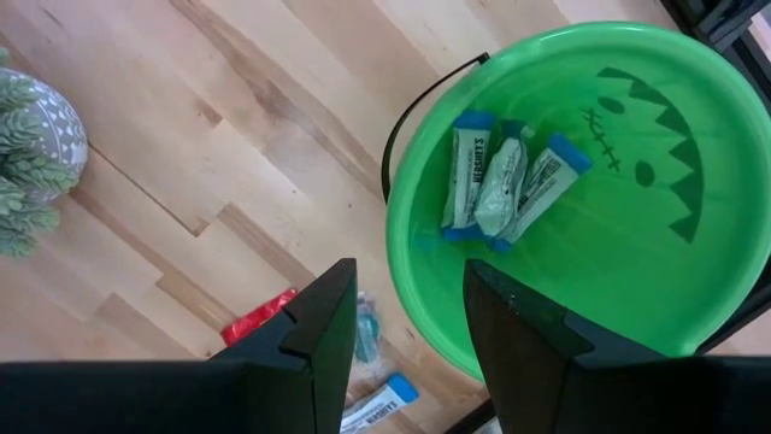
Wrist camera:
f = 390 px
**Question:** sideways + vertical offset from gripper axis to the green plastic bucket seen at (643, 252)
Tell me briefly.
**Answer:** Shift 137mm right and 42mm down.

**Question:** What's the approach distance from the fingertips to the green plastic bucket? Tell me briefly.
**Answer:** Estimated 104mm.

